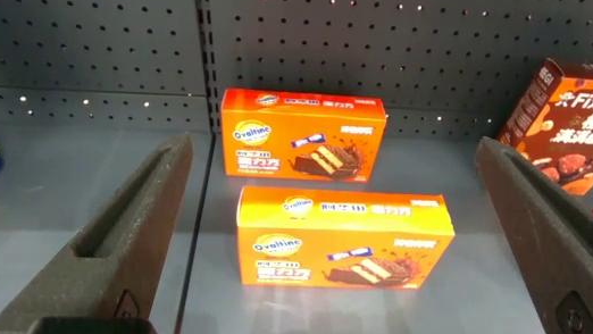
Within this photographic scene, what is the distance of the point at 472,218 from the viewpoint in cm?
44.1

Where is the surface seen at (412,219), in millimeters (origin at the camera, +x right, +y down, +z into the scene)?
(95, 43, 304)

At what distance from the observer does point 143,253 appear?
86mm

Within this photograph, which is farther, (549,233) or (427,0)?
(427,0)

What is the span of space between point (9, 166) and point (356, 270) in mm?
419

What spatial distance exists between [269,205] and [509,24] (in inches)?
13.43

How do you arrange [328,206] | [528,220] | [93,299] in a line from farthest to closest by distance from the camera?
[328,206]
[528,220]
[93,299]

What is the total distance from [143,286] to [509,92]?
1.693 ft

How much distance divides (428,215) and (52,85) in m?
0.454

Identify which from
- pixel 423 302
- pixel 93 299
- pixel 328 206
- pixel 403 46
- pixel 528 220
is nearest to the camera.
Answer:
pixel 93 299

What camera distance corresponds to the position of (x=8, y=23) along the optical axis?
404 mm

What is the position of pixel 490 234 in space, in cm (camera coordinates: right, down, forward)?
(22.5, 7.9, 42.7)

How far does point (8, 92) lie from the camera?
0.466 meters

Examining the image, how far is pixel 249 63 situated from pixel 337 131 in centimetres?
13.6

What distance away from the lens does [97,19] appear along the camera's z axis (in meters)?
0.401

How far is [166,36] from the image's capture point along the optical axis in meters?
0.414

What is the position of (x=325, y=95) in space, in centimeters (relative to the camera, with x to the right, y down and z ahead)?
(3.2, -7.9, 41.4)

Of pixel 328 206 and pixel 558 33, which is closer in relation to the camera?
pixel 328 206

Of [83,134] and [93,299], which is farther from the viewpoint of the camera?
[83,134]

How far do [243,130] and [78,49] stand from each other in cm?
21.0

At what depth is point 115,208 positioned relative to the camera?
0.088 metres

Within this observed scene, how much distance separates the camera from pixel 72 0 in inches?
15.23

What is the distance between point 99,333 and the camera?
0.063m
